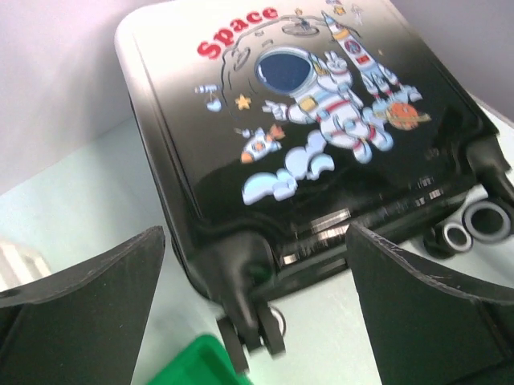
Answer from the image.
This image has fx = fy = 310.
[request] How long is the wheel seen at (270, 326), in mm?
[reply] 46 millimetres
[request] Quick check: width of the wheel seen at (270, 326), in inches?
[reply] 0.7 inches
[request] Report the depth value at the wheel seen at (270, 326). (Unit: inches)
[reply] 11.2 inches
